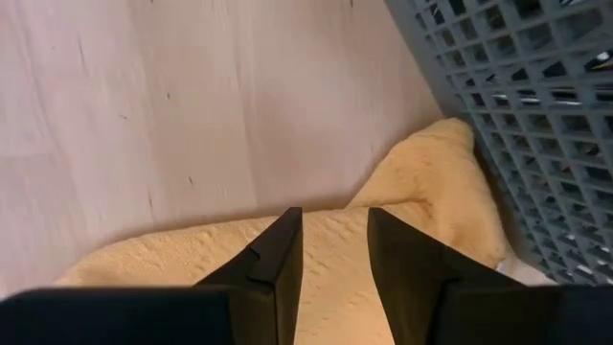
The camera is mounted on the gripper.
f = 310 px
**Question:** how far behind the spot at 189,331, depth-wise, is the spot at 341,55?
1) 14 cm
2) 8 cm
**Answer:** 1)

**Question:** the depth at the spot at 367,258?
1) 18 cm
2) 132 cm
3) 67 cm
4) 34 cm
**Answer:** 1)

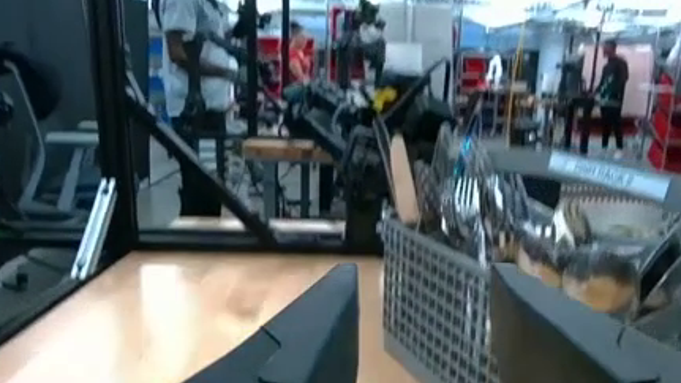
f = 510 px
**Question:** how far behind the spot at 477,184, depth-wise, is the spot at 43,171?
1) 209 cm
2) 420 cm
**Answer:** 1)

**Question:** the depth at the spot at 56,141?
1) 256 cm
2) 416 cm
3) 158 cm
4) 97 cm
**Answer:** 1)

